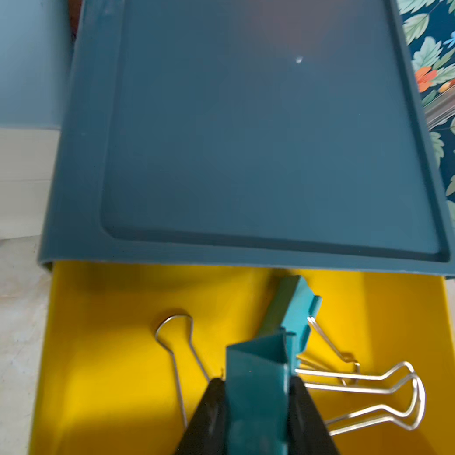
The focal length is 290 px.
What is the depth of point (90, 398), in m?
0.126
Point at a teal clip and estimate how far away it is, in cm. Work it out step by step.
Location: (260, 442)
Edge pixels: (228, 406), (287, 407)
Size in pixels = √((287 − 228)² + (407 − 406)²) = 59 px
Actual size ≈ 1.6 cm
Distance = focal length × actual size / size in pixels = 290 × 1.6 / 59 = 7.9 cm
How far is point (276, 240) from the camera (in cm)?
11.2
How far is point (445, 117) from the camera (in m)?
0.566
